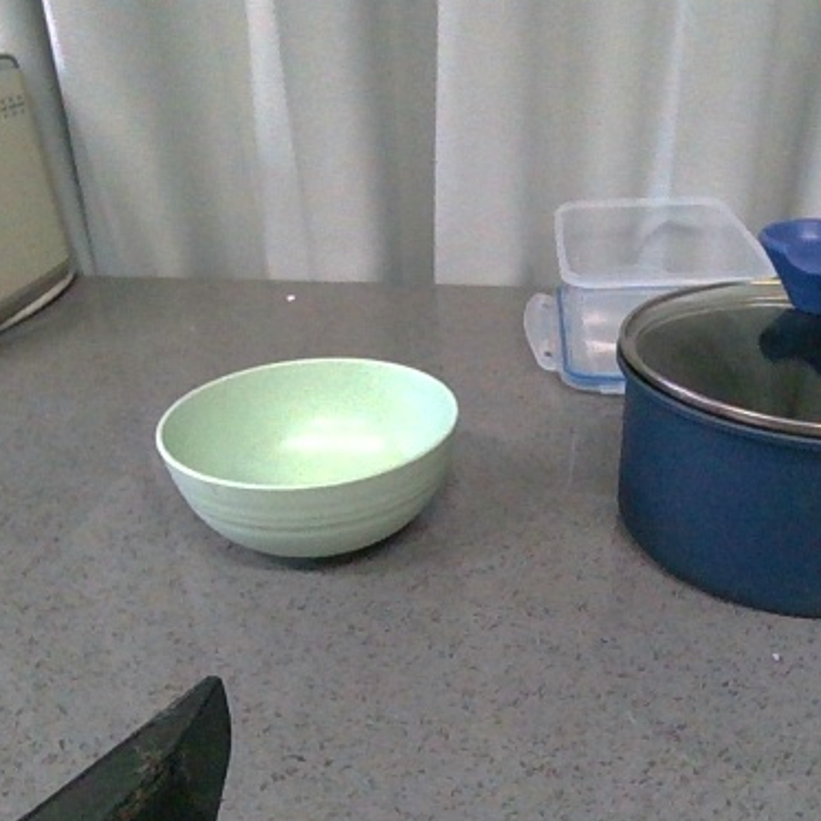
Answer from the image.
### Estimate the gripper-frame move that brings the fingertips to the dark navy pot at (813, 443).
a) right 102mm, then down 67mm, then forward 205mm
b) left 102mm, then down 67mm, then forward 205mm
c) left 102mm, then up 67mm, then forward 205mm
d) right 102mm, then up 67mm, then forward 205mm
a

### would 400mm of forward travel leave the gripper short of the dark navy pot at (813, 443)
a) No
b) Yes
a

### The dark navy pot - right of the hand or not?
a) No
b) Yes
b

